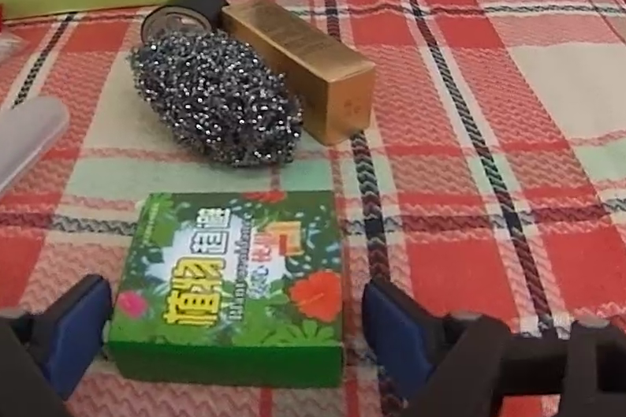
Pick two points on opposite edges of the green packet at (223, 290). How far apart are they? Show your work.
Actual size ≈ 5.1 cm
Endpoints: (222, 192), (224, 385)
Apparent size = sqrt((224 - 222)^2 + (385 - 192)^2) = 193 px
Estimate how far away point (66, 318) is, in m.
0.11
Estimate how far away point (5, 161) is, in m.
0.21
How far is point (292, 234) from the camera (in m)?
0.15
